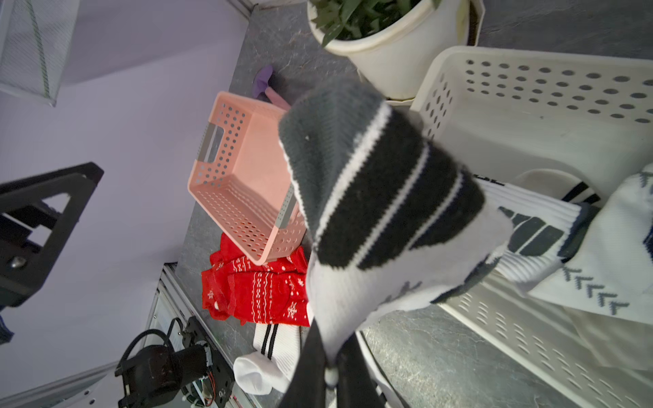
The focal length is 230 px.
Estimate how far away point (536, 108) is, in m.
0.23
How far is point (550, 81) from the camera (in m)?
0.20
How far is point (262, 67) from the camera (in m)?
0.52
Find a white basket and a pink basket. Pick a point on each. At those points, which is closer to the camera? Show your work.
White basket: pixel (508, 106), depth ≈ 25.1 cm
Pink basket: pixel (239, 186), depth ≈ 50.5 cm
Comparison: 25.1 < 50.5
Answer: white basket
